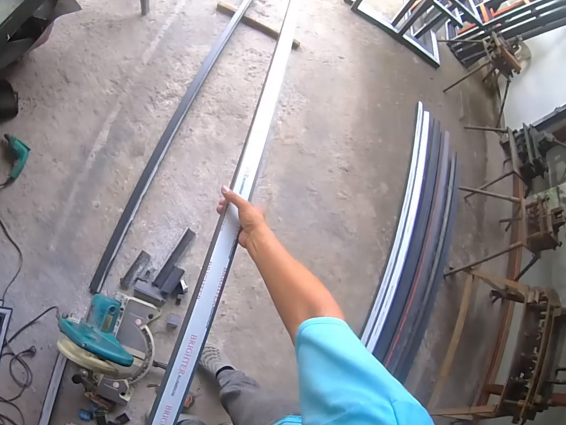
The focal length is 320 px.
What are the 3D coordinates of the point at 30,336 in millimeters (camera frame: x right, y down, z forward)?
(-1070, 547, 978)

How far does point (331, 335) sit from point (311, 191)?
1292 millimetres

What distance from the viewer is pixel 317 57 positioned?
1.960m

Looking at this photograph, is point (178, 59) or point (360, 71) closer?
point (178, 59)

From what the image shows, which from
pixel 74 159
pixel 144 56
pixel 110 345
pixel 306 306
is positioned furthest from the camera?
pixel 144 56

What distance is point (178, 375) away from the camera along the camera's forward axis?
1.644 ft

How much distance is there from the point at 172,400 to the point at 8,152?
4.771 feet

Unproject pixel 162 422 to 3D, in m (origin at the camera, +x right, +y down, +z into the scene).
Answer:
(-0.197, 0.385, 0.456)

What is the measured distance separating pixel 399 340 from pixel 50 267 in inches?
70.27

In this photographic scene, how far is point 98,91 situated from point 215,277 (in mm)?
1367

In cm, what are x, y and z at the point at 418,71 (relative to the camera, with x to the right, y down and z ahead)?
(122.0, -116.6, 233.9)

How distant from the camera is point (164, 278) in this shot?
1250mm

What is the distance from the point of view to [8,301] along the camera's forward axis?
0.966m

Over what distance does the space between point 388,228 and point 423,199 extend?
1.205 feet

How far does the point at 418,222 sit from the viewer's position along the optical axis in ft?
5.943

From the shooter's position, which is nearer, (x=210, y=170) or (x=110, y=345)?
(x=110, y=345)

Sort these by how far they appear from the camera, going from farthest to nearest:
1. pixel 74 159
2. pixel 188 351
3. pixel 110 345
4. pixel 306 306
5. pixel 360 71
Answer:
pixel 360 71 > pixel 74 159 > pixel 110 345 > pixel 188 351 > pixel 306 306

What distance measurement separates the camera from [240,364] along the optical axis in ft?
4.310

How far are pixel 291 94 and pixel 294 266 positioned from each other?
1.424 metres

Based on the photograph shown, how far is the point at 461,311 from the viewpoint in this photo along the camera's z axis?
1.641m

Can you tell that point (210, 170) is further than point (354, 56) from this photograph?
No

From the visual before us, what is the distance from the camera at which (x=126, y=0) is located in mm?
1566

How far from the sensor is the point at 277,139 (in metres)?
1.604
